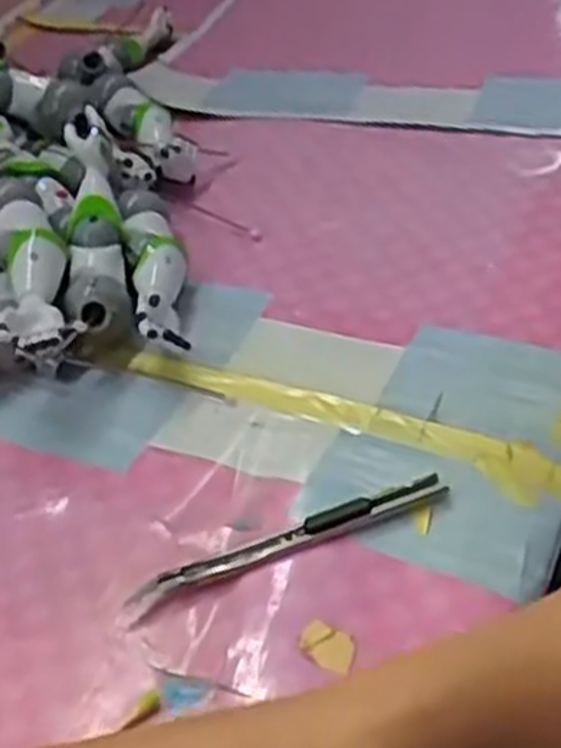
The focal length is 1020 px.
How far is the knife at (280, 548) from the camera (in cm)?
41.7
